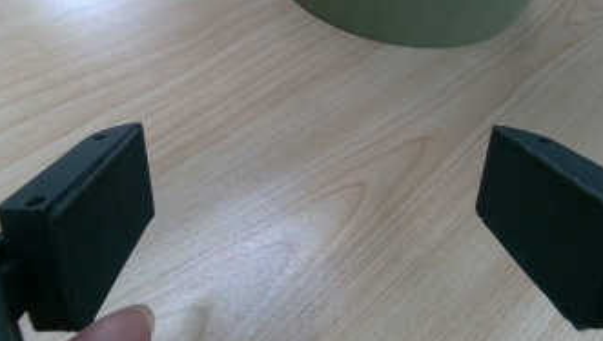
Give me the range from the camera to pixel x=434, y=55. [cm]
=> Roughly 21.3 centimetres.
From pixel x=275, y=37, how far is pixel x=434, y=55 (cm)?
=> Roughly 8.7 centimetres.
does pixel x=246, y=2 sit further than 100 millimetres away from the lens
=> Yes.
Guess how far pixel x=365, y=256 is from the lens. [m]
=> Roughly 0.147 metres.
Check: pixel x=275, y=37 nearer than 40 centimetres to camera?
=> Yes.
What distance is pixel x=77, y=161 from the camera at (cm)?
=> Roughly 8.0 centimetres.
